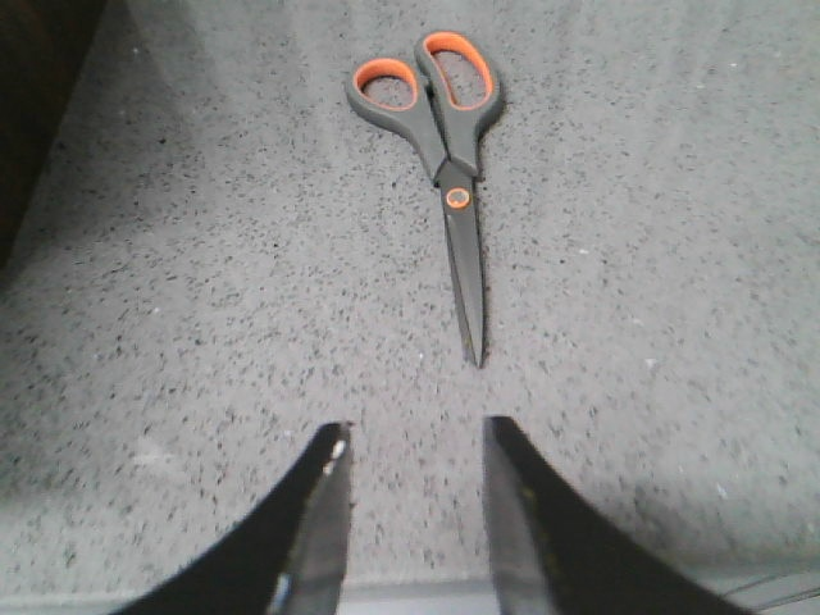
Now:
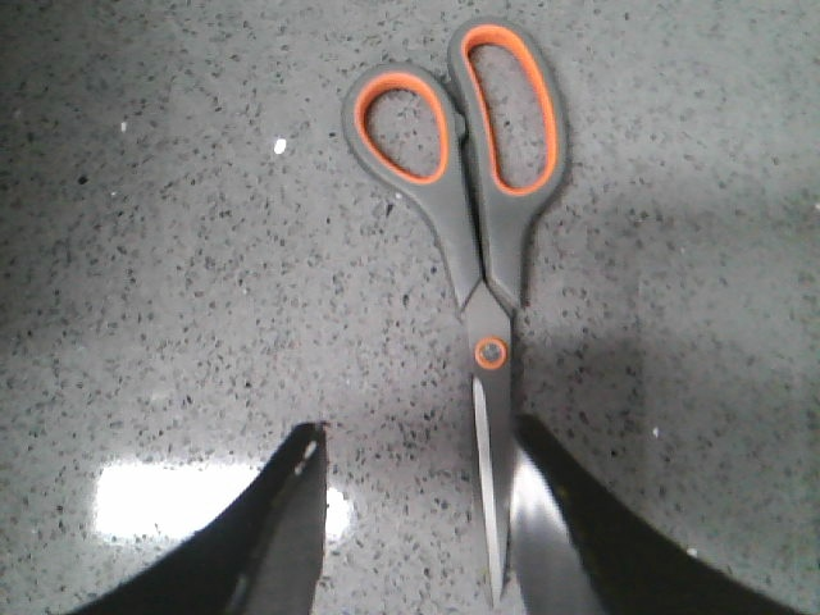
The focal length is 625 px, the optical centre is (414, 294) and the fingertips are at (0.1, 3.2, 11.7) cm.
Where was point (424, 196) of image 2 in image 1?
[402, 117]
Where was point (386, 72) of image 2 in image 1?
[373, 61]
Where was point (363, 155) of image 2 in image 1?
[359, 101]
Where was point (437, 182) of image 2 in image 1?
[411, 108]
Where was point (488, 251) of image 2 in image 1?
[450, 142]
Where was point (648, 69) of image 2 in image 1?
[552, 53]
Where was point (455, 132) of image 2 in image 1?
[422, 83]
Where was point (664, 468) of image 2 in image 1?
[603, 267]
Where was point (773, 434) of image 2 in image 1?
[685, 238]
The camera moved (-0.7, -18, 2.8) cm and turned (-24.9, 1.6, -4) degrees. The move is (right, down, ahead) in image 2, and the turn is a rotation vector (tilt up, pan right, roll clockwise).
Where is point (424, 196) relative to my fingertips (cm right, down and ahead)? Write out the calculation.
In image 1: (402, 117)
Lens distortion: small
With the camera's turn undone = (402, 117) rotated by (24.9, -1.6, 4) degrees = (406, -245)
Shift in y = -245 - 196 = -441 px
Pixels from centre = -245 - 294 = -539 px
Depth = (focal length × move down - pixels from centre × move ahead) / shift = (625 × (-18) - (-539) × 2.8) / (-441) = (-11250 - (-1509.2)) / (-441) = -9740.8 / (-441) = 22.1 cm
Right of the camera = (x - centre x) × depth / focal length = (424 - 414) × 22.1 / 625 = 0.4 cm
Down from the camera = (y - centre y) × depth / focal length = (196 - 294) × 22.1 / 625 = -3.5 cm
From the fingertips = (right, down, depth) - fingertips = (0.4, -3.5, 22.1) - (0.1, 3.2, 11.7) = (0.3, -6.7, 10.4) cm
Between the fingers? no
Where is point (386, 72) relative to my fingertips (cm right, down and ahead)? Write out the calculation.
In image 1: (373, 61)
Lens distortion: small
With the camera's turn undone = (373, 61) rotated by (24.9, -1.6, 4) degrees = (372, -344)
Shift in y = -344 - 72 = -416 px
Pixels from centre = -344 - 294 = -638 px
Depth = (focal length × move down - pixels from centre × move ahead) / shift = (625 × (-18) - (-638) × 2.8) / (-416) = (-11250 - (-1786.4)) / (-416) = -9463.6 / (-416) = 22.7 cm
Right of the camera = (x - centre x) × depth / focal length = (386 - 414) × 22.7 / 625 = -1.0 cm
Down from the camera = (y - centre y) × depth / focal length = (72 - 294) × 22.7 / 625 = -8.1 cm
From the fingertips = (right, down, depth) - fingertips = (-1.0, -8.1, 22.7) - (0.1, 3.2, 11.7) = (-1.1, -11.3, 11.0) cm
Between the fingers? no
